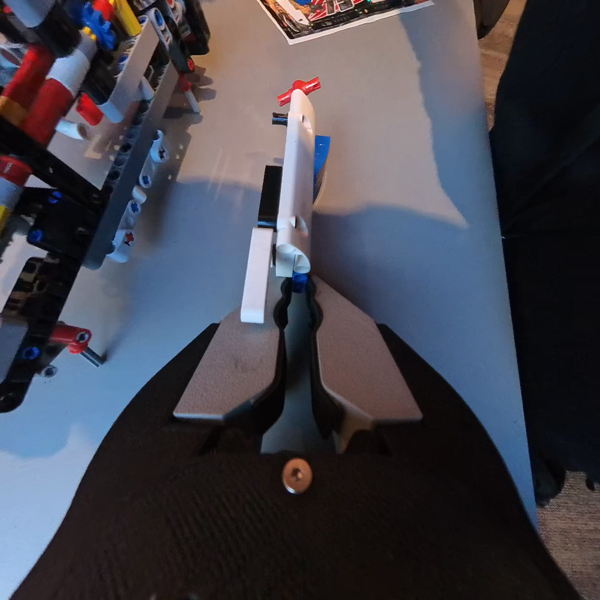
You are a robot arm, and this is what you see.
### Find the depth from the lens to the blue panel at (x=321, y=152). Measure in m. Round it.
~0.15 metres

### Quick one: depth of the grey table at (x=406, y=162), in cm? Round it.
~19 centimetres

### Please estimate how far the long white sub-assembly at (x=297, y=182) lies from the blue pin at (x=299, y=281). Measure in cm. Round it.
~4 centimetres

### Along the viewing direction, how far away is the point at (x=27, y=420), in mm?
~119 millimetres

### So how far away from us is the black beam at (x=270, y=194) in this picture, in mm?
~108 millimetres

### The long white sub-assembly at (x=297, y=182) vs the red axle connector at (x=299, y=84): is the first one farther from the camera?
no

